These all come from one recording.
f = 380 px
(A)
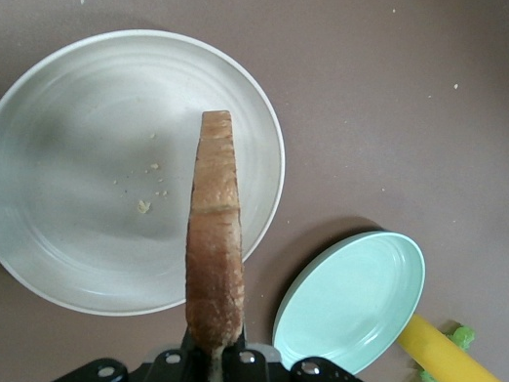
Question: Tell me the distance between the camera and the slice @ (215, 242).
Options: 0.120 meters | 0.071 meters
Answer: 0.120 meters

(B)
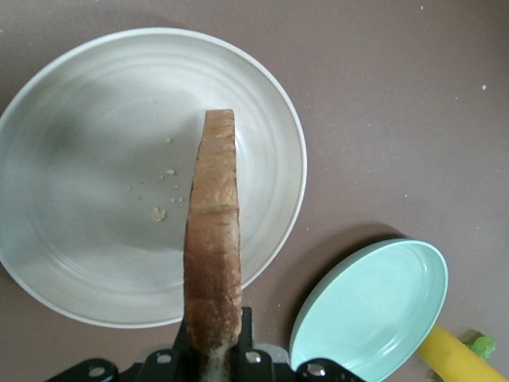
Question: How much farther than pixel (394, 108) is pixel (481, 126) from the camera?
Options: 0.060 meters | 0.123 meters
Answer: 0.060 meters

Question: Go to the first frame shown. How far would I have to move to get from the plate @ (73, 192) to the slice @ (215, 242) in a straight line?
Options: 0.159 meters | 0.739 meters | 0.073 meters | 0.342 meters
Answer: 0.159 meters

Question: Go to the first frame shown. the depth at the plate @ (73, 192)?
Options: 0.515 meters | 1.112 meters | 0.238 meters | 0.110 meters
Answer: 0.238 meters

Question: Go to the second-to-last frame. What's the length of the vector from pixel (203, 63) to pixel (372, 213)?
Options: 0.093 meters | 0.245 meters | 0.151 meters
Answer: 0.245 meters

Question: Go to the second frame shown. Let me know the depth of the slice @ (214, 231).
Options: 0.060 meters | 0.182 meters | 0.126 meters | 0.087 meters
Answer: 0.126 meters

